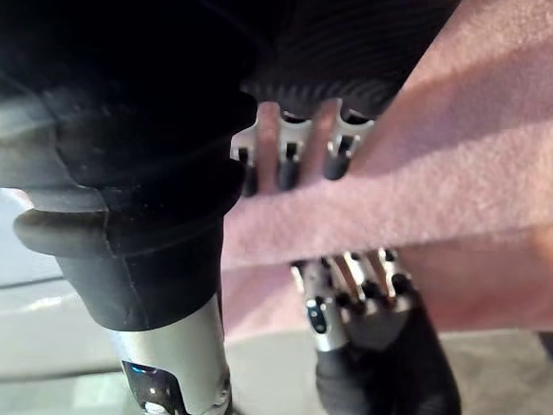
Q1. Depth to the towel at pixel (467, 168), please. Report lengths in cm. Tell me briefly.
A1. Measured from the camera, the towel at pixel (467, 168) is 16.9 cm away.

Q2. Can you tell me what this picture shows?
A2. Black robotic hands with silver-and-black fingers are at a piece of pink, fuzzy fabric, with a pale surface behind it.

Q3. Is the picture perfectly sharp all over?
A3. No, the picture looks somewhat soft and blurry in places.

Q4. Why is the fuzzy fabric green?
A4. It's actually pink.

